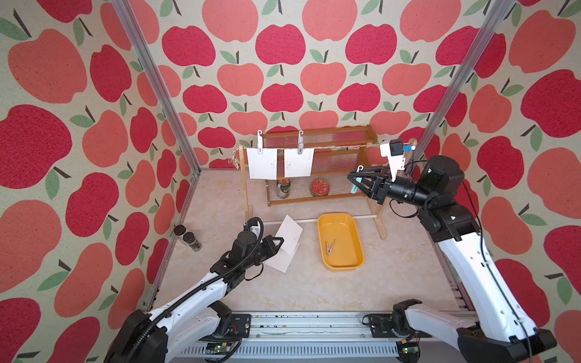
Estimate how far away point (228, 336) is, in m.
0.732
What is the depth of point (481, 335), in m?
0.410
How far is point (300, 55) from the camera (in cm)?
85.4
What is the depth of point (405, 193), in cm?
51.2
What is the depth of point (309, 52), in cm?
84.6
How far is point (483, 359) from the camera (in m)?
0.404
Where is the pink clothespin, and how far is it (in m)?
(328, 250), 0.915 m
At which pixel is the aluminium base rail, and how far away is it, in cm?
(273, 333), 74.2 cm
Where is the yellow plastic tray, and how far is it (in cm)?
(341, 245), 93.3 cm
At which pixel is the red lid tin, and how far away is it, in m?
(319, 187), 1.102 m
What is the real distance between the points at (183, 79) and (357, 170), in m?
0.794
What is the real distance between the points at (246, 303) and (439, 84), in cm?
115.7
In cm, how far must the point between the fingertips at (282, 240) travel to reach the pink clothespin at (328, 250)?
21.7
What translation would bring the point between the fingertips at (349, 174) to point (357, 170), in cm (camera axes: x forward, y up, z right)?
-0.9, 0.9, 1.6
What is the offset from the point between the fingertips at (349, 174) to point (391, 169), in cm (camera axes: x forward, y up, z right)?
-7.6, 0.4, 7.4
